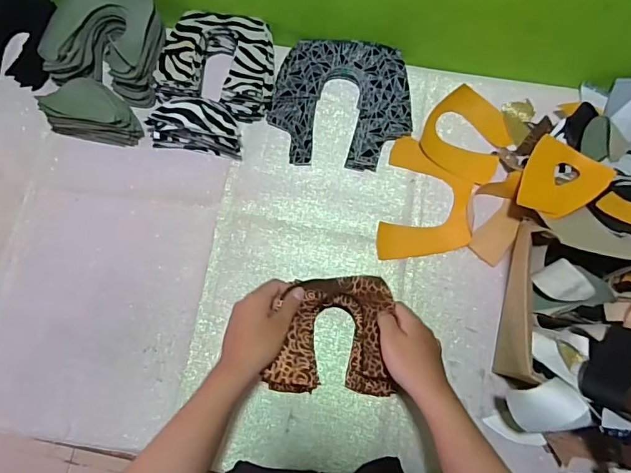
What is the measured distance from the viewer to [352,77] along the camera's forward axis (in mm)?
687

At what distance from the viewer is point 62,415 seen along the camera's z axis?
0.570 m

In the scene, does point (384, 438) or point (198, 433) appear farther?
point (384, 438)

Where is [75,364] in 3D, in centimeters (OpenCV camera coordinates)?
(-30.6, 16.3, 59.3)

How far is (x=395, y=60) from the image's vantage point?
0.685m

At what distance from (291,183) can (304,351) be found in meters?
0.248

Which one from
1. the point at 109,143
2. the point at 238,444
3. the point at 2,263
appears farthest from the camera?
the point at 109,143

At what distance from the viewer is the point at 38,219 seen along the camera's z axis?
647 mm

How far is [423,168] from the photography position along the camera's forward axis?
2.215 ft

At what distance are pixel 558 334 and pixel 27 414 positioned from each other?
631mm

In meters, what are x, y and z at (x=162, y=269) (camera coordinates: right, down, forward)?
(-0.207, 0.045, 0.631)

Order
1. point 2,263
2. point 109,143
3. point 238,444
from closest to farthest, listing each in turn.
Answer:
1. point 238,444
2. point 2,263
3. point 109,143

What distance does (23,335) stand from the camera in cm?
60.8

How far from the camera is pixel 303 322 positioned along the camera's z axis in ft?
1.742

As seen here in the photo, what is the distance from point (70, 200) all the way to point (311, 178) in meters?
0.343

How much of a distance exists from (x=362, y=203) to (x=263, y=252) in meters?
0.152

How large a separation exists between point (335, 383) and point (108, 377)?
0.286 metres

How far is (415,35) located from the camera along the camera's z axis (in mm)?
666

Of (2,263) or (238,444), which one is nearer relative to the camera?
(238,444)

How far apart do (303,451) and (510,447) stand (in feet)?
0.831

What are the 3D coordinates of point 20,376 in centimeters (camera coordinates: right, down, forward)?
(-37.8, 17.9, 59.2)

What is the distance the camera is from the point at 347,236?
2.101ft
